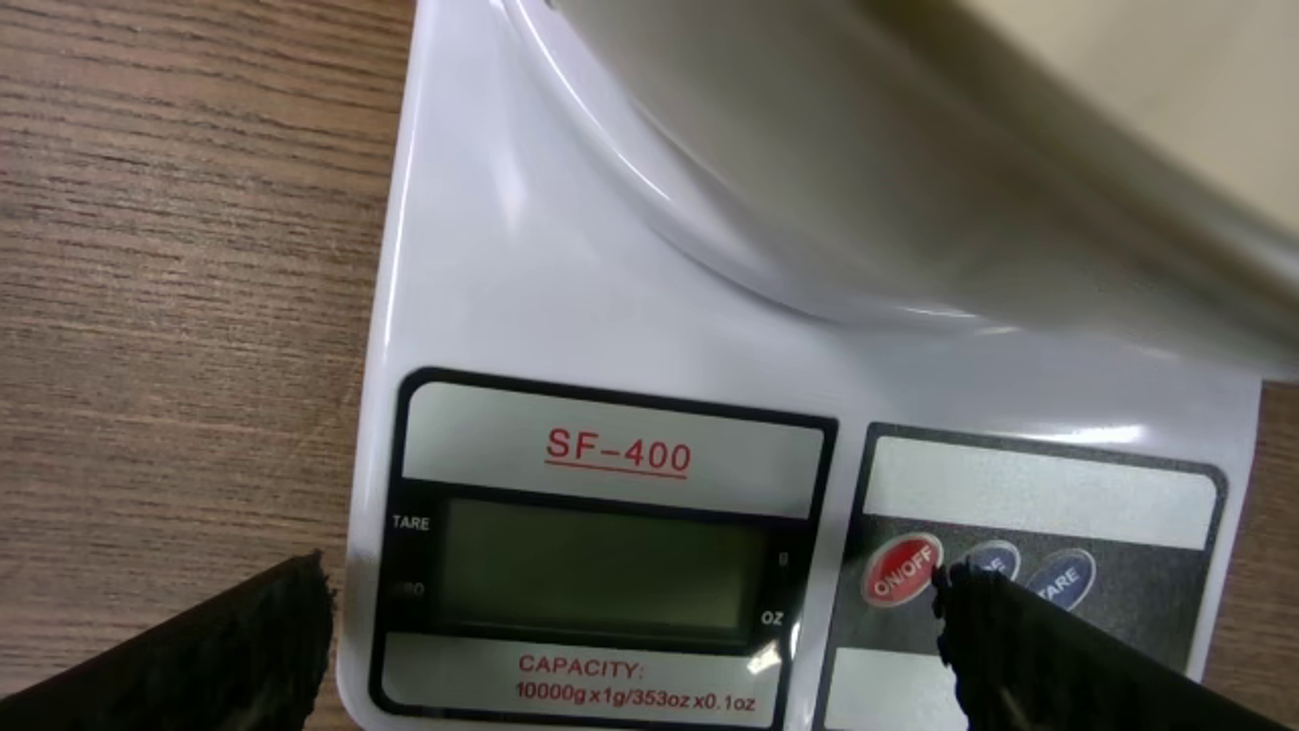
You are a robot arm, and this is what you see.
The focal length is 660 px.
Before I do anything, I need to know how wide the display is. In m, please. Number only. 0.020
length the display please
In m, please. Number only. 0.050
